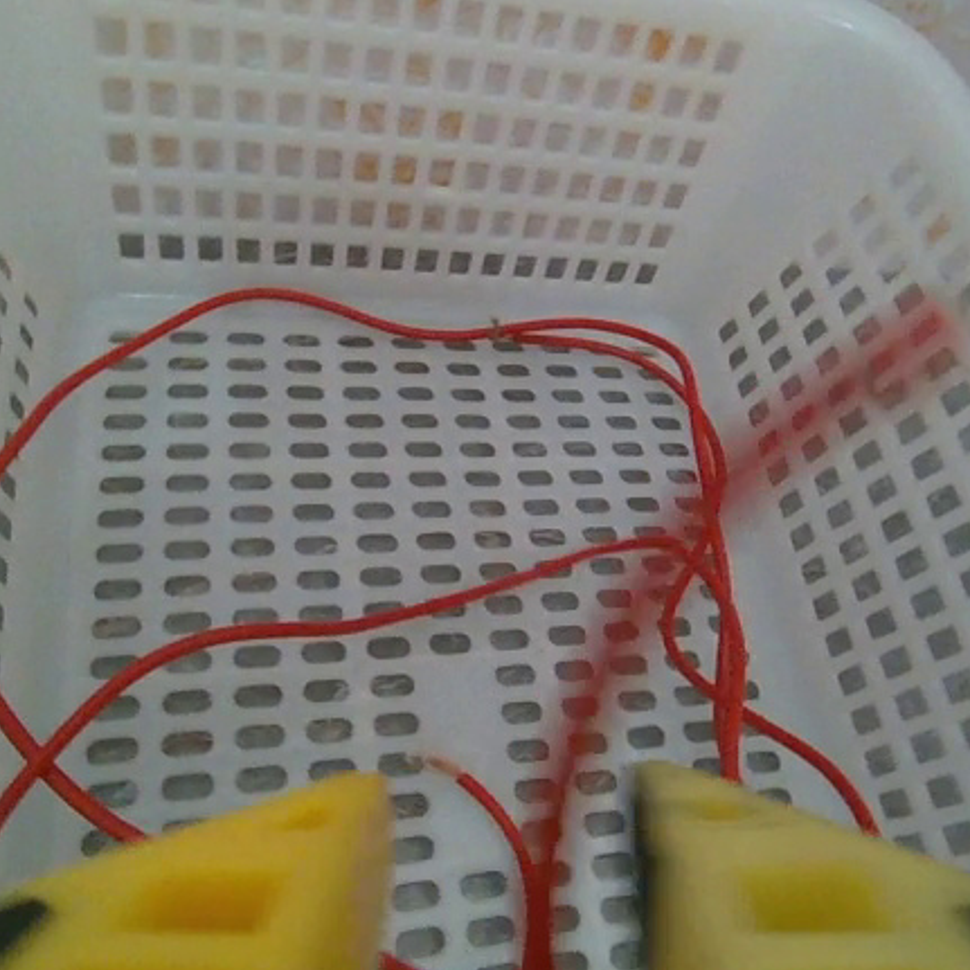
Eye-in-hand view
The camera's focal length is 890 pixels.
which direction does the white basket at (57, 142) have to move sideways to be centered in the pic?
A) right
B) left
A
Can you tell me whether the gripper should move up or down in the image to get closer to the white basket at (57, 142)?
A) up
B) down
A
Say the robot moves its gripper 0.2 metres forward in the direction it's pointing. Would the fingertips end up short of where they'd be level with the white basket at (57, 142)?
A) No
B) Yes
A
